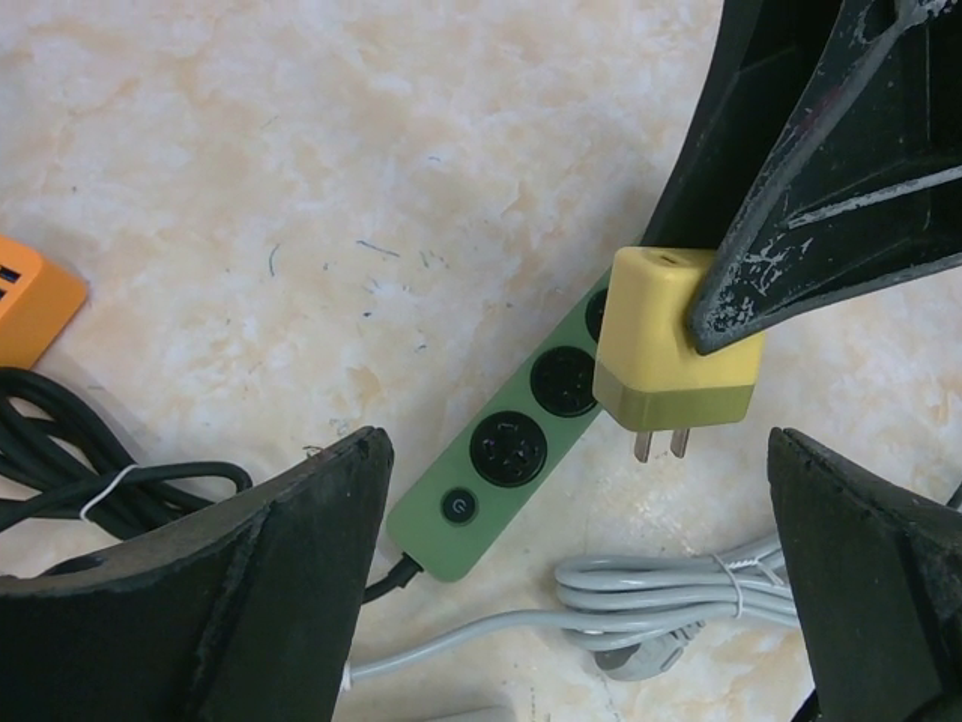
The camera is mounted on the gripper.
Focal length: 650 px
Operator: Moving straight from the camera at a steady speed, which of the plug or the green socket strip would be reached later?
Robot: The green socket strip.
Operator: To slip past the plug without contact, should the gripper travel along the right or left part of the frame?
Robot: Left.
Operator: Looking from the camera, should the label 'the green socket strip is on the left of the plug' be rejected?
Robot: No.
